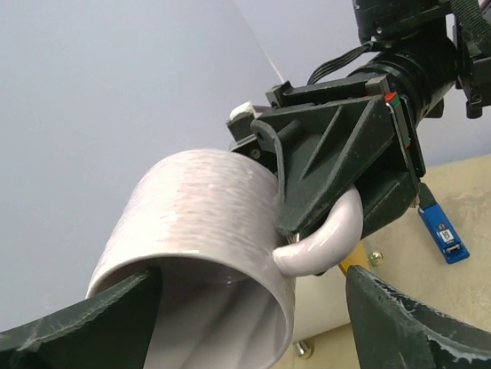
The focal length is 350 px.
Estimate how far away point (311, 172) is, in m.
0.165
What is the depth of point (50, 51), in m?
0.458
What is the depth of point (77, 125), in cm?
47.0
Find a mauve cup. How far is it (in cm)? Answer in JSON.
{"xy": [198, 220], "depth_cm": 13.5}
